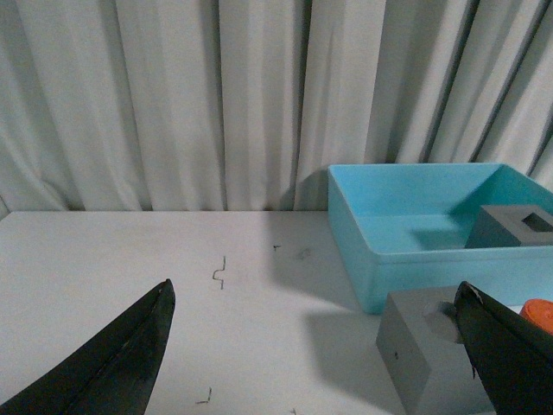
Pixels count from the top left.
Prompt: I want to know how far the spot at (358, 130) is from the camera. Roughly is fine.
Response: 0.54 m

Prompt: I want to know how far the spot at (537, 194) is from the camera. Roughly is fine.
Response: 0.52 m

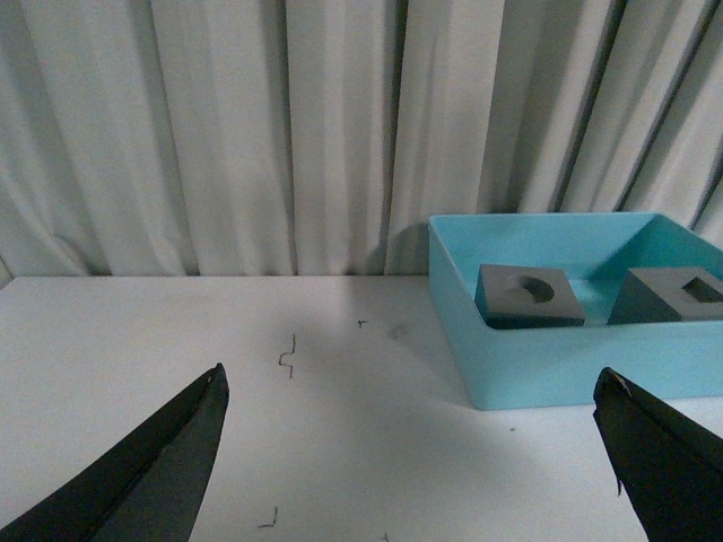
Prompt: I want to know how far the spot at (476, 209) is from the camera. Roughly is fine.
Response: 0.58 m

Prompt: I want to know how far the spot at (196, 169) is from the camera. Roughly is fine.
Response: 0.51 m

